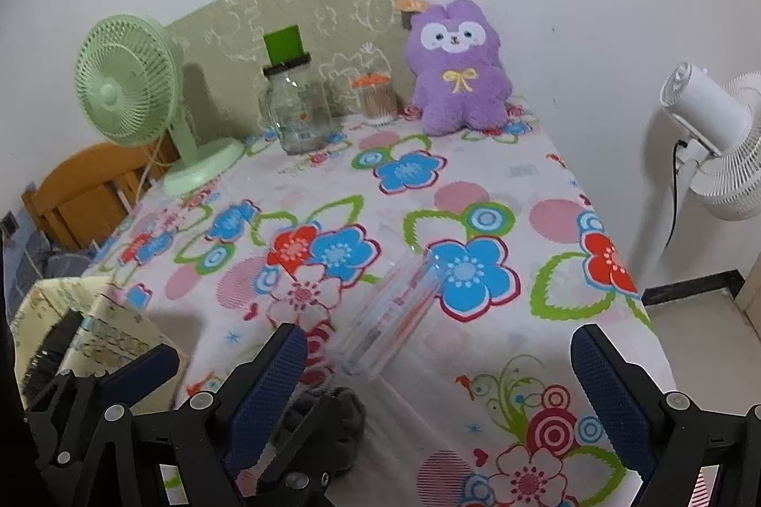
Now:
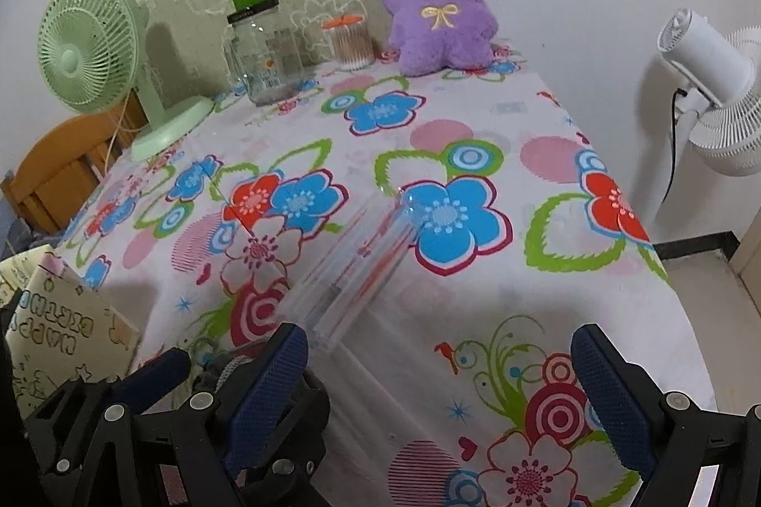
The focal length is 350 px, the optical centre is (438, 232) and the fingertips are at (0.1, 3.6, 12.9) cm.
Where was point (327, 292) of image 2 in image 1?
[369, 334]
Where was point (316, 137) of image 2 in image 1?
[349, 192]
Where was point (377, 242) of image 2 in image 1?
[410, 293]
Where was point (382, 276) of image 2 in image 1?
[414, 321]
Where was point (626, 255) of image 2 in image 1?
[615, 305]
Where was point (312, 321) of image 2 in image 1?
[356, 357]
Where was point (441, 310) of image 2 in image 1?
[461, 350]
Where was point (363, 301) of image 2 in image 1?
[398, 342]
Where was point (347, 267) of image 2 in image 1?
[385, 313]
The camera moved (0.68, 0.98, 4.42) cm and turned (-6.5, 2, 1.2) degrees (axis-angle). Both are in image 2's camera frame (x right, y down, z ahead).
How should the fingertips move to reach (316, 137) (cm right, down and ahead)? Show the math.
In image 1: (349, 192)
Lens distortion: too large to triangulate
Depth by eye ≈ 32.0 cm
Right of the camera ≈ -11.9 cm
Down from the camera ≈ -9.4 cm
From the fingertips = (right, down, depth) - fingertips = (-11.9, -9.4, 32.0) - (0.1, 3.6, 12.9) = (-12.0, -13.0, 19.1) cm
Between the fingers? no
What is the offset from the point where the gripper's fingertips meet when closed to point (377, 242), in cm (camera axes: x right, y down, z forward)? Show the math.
In image 1: (410, 293)
Lens distortion: small
With the camera's turn undone = (410, 293) rotated by (6.5, -2, -1.2) degrees = (399, 254)
Disparity in x = 399 - 377 = 22 px
Pixels from centre = 399 - 438 = -39 px
Depth = (focal length · move right - pixels from centre · move ahead) / disparity = (350 · 0.68 - (-39) · 4.42) / 22 = (238 - (-172.38)) / 22 = 410.38 / 22 = 18.7 cm
Right of the camera = (x - centre x) · depth / focal length = (377 - 438) · 18.7 / 350 = -3.3 cm
Down from the camera = (y - centre y) · depth / focal length = (242 - 232) · 18.7 / 350 = 0.5 cm
From the fingertips = (right, down, depth) - fingertips = (-3.3, 0.5, 18.7) - (0.1, 3.6, 12.9) = (-3.4, -3.1, 5.8) cm
Between the fingers? no
